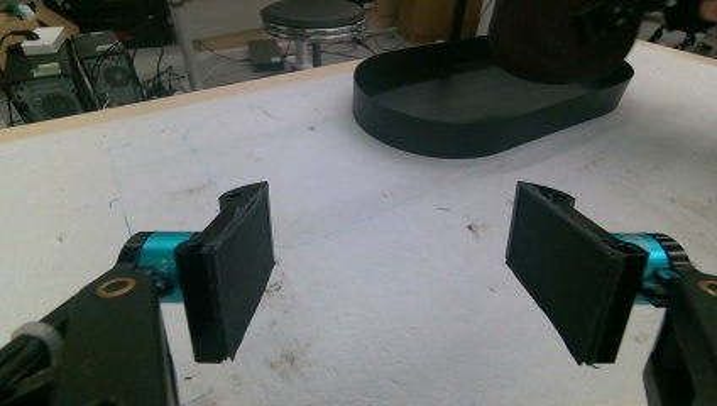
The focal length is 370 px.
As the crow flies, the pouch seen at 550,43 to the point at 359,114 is 15 cm.
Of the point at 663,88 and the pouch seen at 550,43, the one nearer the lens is the pouch seen at 550,43.
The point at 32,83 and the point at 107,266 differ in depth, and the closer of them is the point at 107,266.
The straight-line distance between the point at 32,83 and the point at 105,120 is 100 cm.
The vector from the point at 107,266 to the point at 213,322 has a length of 15 cm.
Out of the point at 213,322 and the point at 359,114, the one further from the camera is the point at 359,114.
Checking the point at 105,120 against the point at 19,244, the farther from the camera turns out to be the point at 105,120.
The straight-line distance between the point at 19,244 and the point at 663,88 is 60 cm.
